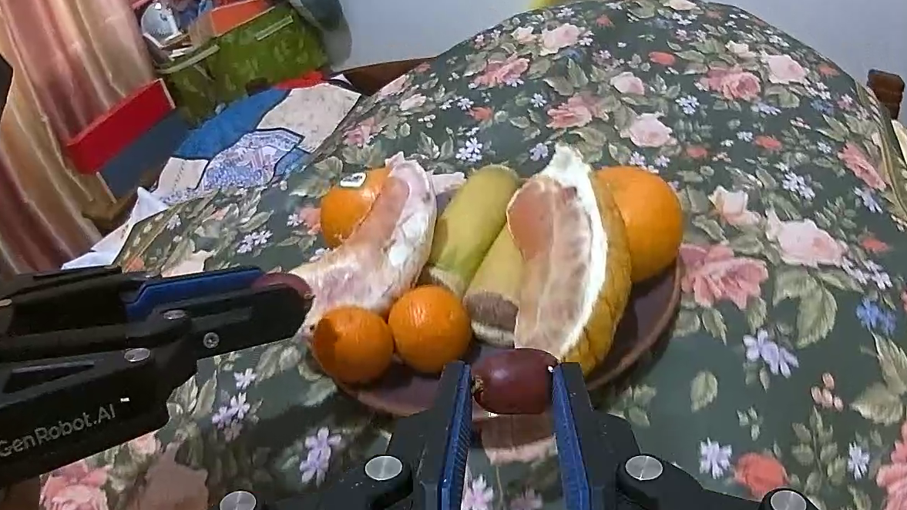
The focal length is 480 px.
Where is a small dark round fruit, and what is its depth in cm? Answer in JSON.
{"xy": [513, 379], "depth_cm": 12.2}
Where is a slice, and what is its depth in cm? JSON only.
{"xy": [565, 223], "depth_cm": 18.9}
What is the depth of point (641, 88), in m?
0.411
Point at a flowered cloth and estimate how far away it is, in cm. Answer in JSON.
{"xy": [830, 355], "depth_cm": 18.9}
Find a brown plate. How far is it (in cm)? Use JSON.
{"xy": [402, 393], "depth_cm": 18.9}
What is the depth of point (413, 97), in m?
0.539
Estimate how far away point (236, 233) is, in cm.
31.9
